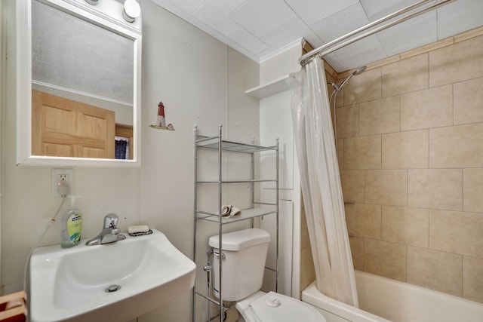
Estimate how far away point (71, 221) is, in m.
0.897
